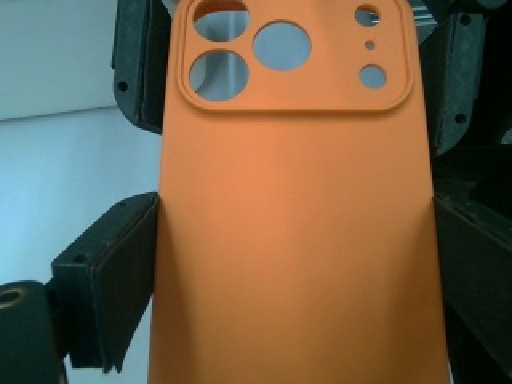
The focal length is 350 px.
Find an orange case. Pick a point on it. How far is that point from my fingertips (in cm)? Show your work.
Where the fingertips would meet: pixel (285, 215), depth ≈ 11.4 cm
Orange case: pixel (300, 296), depth ≈ 8.1 cm
Forward = object depth - fingertip depth = 8.1 - 11.4 = -3.3 cm
Right of the fingertips ≈ 0.1 cm
Down from the fingertips ≈ 1.7 cm
Straight-line distance = √(forward² + right² + down²) = √((-3.3)² + 0.1² + 1.7²) = 3.7 cm
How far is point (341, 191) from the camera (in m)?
0.087
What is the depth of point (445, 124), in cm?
9.6
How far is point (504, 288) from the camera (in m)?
0.061
